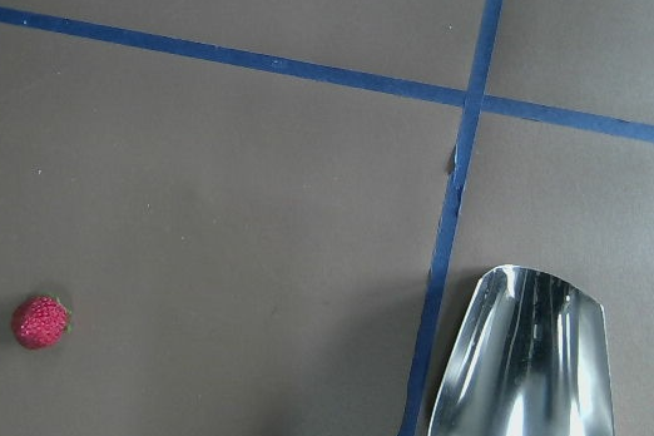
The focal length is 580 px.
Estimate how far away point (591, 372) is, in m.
0.326
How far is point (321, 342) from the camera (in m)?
0.356
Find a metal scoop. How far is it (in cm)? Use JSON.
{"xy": [524, 396], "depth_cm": 32.5}
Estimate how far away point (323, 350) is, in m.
0.356
